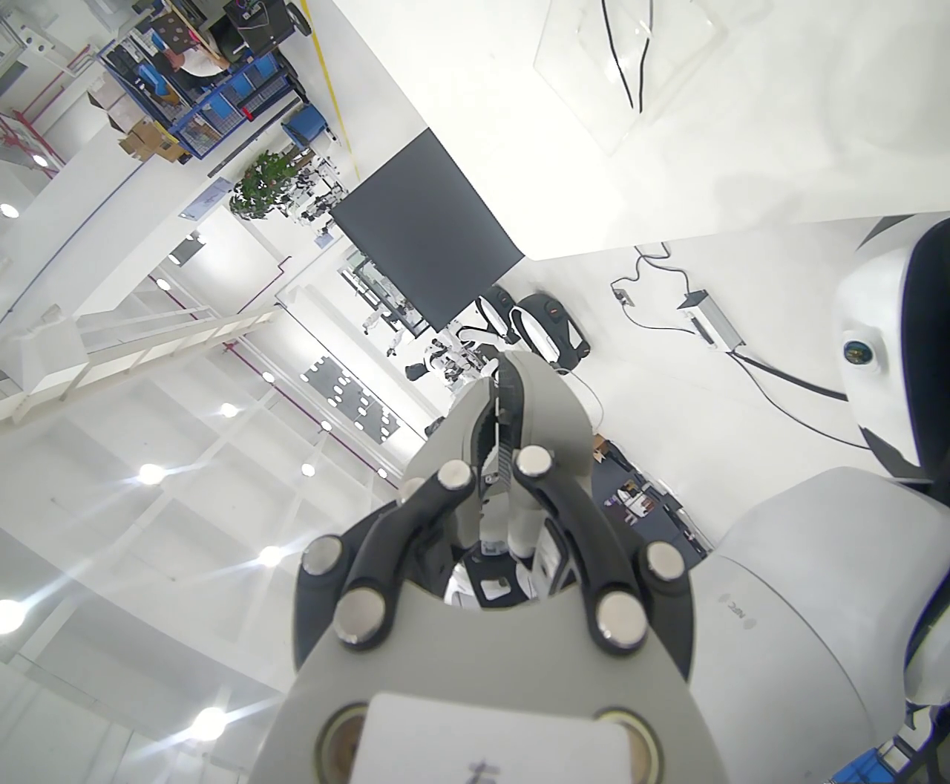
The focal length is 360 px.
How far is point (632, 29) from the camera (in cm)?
22.5
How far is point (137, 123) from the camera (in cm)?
283.4
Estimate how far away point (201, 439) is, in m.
4.433
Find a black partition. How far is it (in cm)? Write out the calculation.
Position in the image: (423, 236)
Edges: (377, 170), (483, 293)
Apparent size = √((483 − 377)² + (293 − 170)²) = 162 px
True size ≈ 77.4 cm
Distance = focal length × true size ÷ apparent size = 360 × 77.4 ÷ 162 = 172.0 cm
